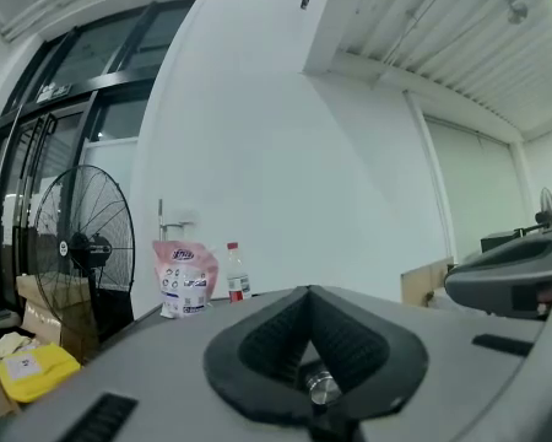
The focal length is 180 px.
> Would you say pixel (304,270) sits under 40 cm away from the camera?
no
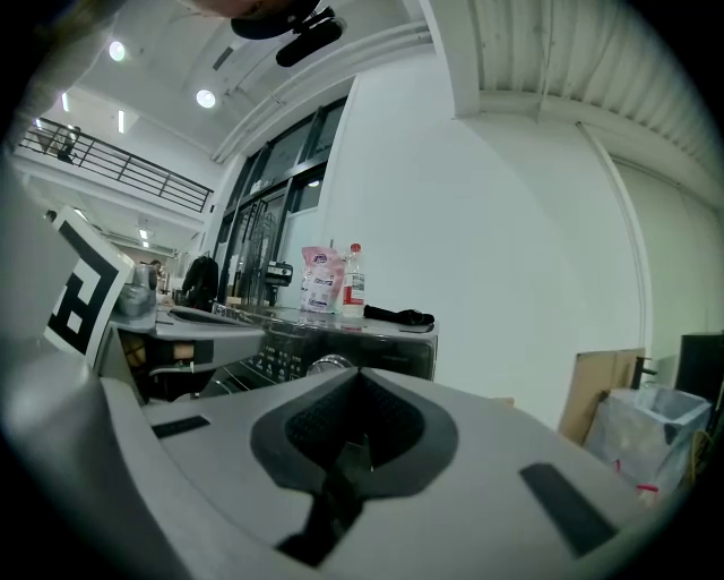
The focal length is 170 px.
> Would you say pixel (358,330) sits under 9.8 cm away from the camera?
no
